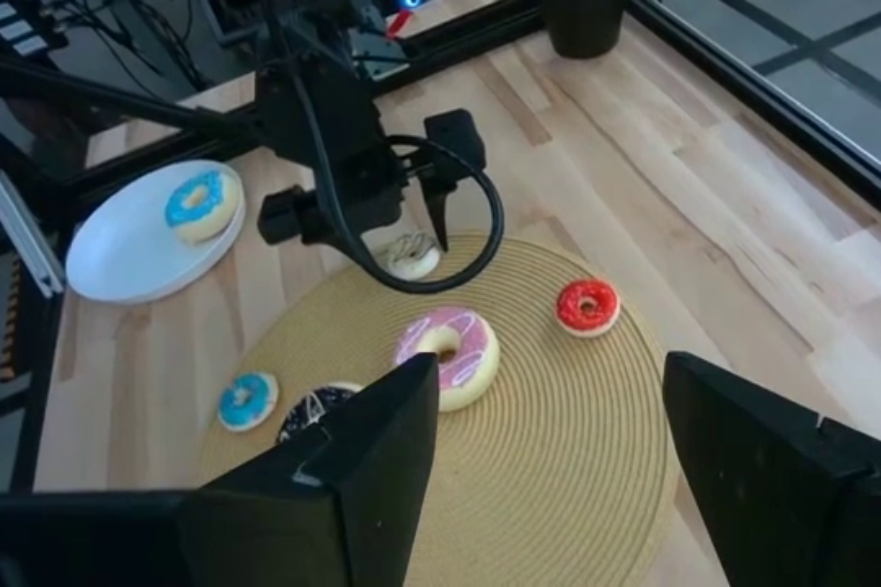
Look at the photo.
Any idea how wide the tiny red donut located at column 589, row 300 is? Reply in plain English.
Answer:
It measures about 0.047 metres.
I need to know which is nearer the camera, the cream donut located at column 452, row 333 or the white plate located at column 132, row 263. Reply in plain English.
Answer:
The cream donut, I think.
